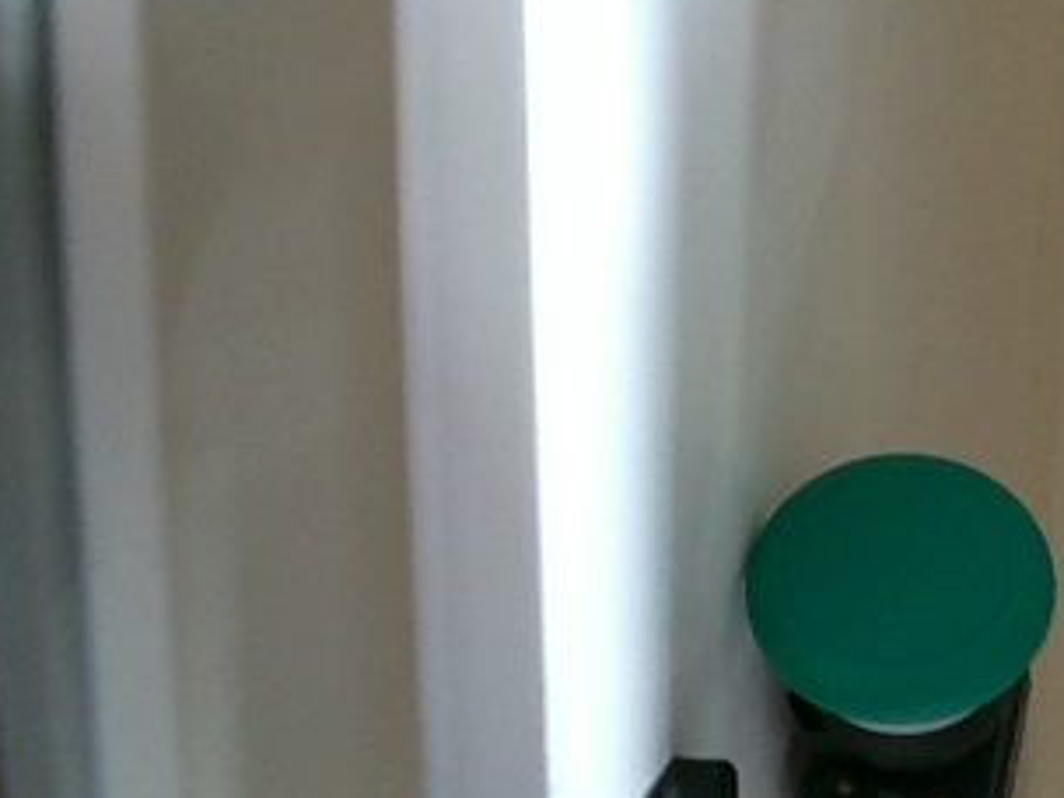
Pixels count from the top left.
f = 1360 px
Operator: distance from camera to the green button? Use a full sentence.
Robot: The range from the camera to the green button is 18.1 centimetres.
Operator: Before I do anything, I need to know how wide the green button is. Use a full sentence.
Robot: The real-world width of the green button is close to 4.0 centimetres.
